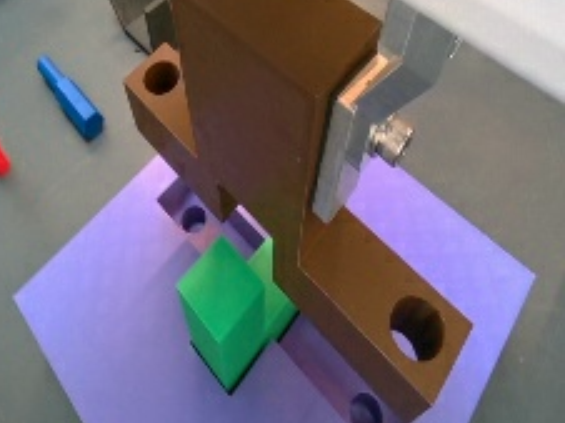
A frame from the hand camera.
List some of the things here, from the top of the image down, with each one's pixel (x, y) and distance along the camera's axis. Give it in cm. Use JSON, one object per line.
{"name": "green block", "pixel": [221, 294], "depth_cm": 18.1}
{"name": "green block", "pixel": [281, 311], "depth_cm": 22.7}

